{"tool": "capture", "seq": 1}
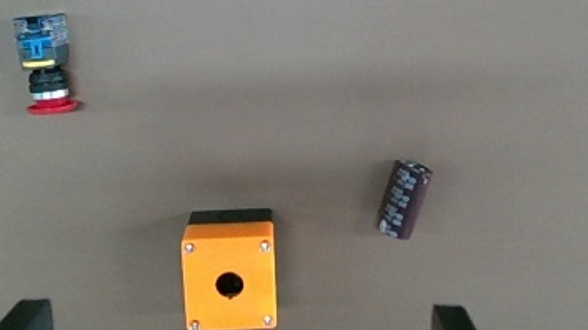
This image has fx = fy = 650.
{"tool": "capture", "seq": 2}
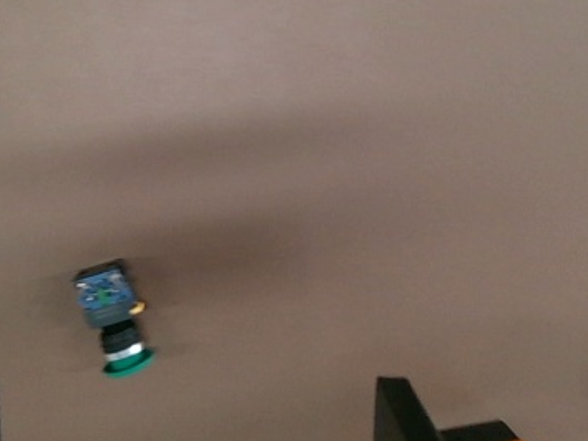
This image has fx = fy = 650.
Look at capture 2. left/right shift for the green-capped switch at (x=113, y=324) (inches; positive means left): +3
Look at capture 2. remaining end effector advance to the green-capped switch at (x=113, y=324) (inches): 11
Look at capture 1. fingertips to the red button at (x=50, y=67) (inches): 15
